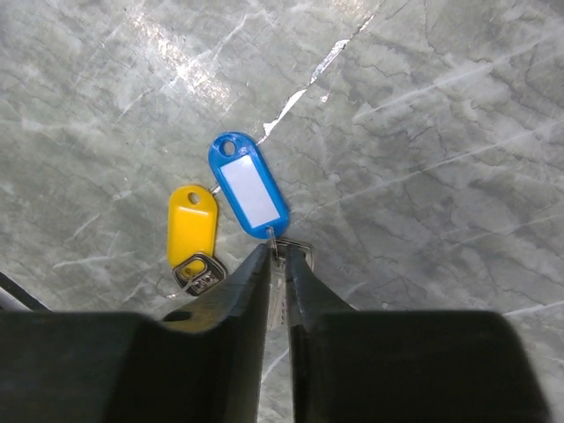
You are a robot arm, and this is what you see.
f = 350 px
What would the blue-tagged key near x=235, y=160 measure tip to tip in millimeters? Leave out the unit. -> 44
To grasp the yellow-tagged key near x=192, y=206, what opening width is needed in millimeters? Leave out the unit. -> 22
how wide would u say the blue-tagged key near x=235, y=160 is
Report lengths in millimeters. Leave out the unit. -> 22
